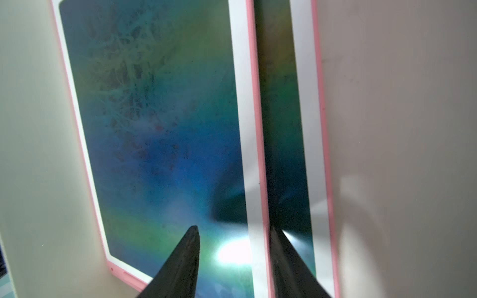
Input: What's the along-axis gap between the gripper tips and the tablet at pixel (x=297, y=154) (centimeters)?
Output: 1.0
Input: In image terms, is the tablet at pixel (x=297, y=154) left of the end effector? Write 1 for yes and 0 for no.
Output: 0
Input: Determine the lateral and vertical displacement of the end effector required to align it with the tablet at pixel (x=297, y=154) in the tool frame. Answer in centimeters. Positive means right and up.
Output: (3.1, 4.6)
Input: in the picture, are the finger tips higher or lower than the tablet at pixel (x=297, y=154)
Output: lower
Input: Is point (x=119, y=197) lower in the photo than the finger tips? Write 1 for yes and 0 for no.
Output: 0
